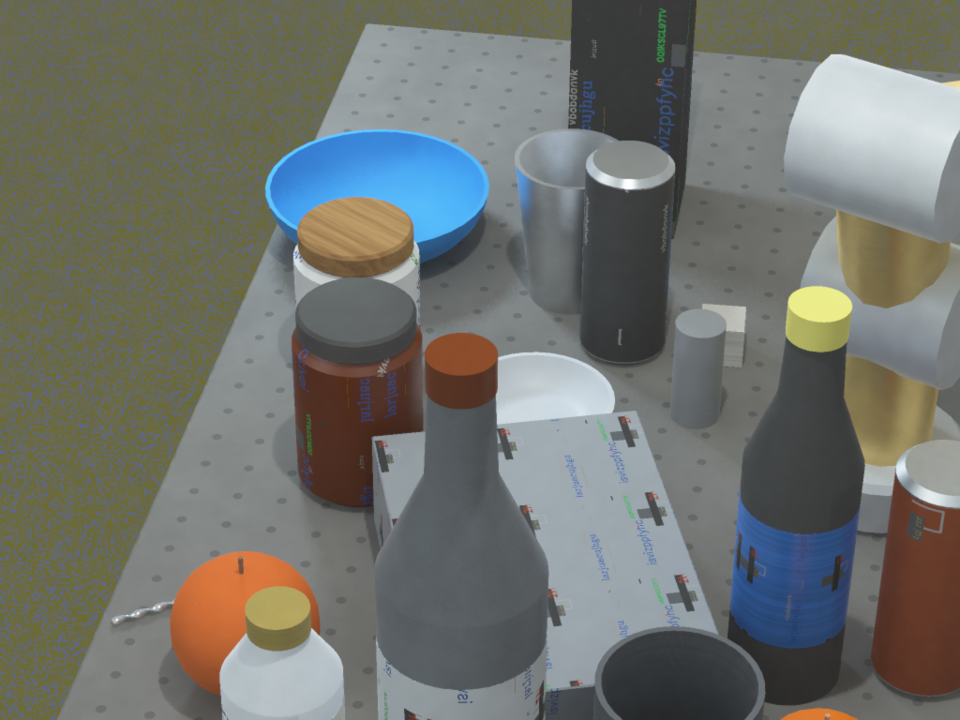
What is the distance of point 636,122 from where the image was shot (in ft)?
5.123

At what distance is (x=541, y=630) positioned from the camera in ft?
3.454

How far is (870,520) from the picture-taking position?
1352 mm

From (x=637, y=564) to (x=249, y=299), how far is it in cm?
40.6

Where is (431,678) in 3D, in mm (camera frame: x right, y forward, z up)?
(-21, 1041, -137)

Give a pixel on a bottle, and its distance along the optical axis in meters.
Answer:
(281, 664), 1.107 meters

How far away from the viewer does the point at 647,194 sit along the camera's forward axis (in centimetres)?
141.7

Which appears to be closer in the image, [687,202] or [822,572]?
[822,572]

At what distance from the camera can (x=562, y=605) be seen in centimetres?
122.1

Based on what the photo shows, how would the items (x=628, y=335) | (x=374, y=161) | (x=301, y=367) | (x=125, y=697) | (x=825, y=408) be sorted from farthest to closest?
(x=374, y=161), (x=628, y=335), (x=301, y=367), (x=125, y=697), (x=825, y=408)

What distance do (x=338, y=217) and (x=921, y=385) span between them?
35.6cm

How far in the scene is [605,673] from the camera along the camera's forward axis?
3.672ft

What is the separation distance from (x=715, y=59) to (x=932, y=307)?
1.877ft

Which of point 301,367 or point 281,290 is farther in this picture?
point 281,290

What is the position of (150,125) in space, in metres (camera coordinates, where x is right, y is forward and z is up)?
(-0.464, 3.403, 0.331)

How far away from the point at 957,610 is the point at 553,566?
20.5 cm

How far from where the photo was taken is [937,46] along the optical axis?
3600 mm

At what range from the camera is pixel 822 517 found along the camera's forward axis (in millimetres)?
1177
